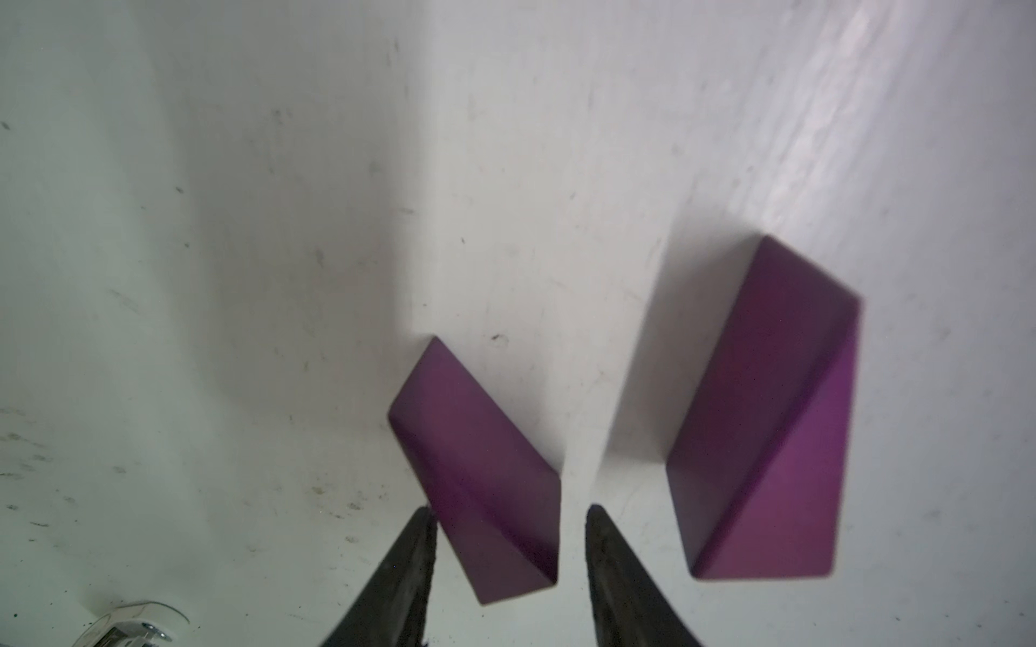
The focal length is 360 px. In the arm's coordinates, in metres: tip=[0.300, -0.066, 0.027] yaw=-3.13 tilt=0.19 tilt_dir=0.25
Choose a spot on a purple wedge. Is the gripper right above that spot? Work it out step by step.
Purple wedge: at (482, 476)
Where the gripper would land: (512, 524)
Offset right in the picture ~ -0.006 m
Offset up in the picture ~ 0.019 m
Picture right, in the arm's axes = (cos(yaw), sin(yaw)) = (cos(-3.13), sin(-3.13)) = (-1.000, -0.012)
Picture up, in the arm's axes = (-sin(yaw), cos(yaw)) = (0.012, -1.000)
Move = offset right * picture right + offset up * picture up = -0.006 * (-1.000, -0.012) + 0.019 * (0.012, -1.000) = (0.006, -0.019) m
Goal = tip + move = (0.300, -0.066) + (0.006, -0.019) = (0.306, -0.085) m
Length of the move = sqrt(0.006**2 + (-0.019)**2) = 0.01992 m
Lined up (within 0.02 m)? 0.01992 < 0.02, so yes
